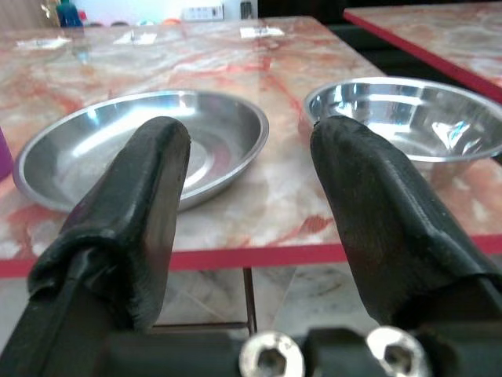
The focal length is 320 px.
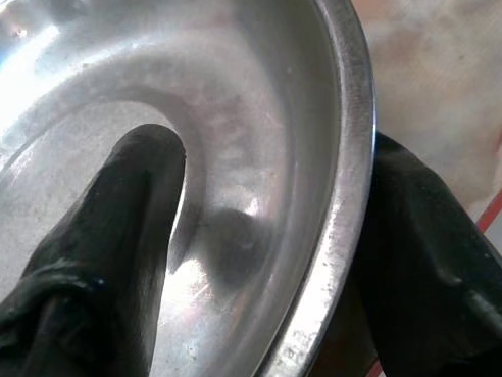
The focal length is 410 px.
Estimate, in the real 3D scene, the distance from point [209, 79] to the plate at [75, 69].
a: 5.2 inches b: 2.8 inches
b
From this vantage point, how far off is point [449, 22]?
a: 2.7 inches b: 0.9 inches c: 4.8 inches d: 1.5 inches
c
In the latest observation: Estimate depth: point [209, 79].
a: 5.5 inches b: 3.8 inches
a
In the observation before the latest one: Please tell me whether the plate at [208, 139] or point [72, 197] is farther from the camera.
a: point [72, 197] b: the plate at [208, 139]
b
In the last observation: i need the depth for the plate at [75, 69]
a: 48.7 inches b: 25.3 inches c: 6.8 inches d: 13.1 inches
c
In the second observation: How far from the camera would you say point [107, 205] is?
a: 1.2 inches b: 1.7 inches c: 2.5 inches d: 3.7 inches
c
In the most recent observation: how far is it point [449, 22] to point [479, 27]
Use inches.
0.3 inches.
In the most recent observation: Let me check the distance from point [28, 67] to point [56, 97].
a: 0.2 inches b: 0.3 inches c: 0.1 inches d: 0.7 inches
d
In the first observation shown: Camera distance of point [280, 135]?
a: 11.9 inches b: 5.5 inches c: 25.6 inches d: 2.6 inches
a
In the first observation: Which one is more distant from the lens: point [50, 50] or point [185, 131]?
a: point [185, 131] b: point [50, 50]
b
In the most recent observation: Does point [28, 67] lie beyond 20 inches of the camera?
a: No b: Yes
a
